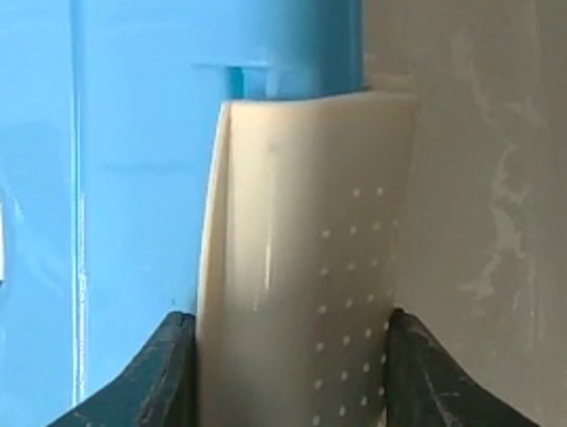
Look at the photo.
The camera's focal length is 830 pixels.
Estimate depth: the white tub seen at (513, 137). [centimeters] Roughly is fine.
21 cm
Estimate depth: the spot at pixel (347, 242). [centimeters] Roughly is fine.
13 cm
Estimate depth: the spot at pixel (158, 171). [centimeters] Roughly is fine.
15 cm
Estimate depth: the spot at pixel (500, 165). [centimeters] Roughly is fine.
20 cm
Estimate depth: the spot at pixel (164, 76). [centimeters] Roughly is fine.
14 cm
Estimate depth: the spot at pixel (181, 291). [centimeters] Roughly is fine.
15 cm
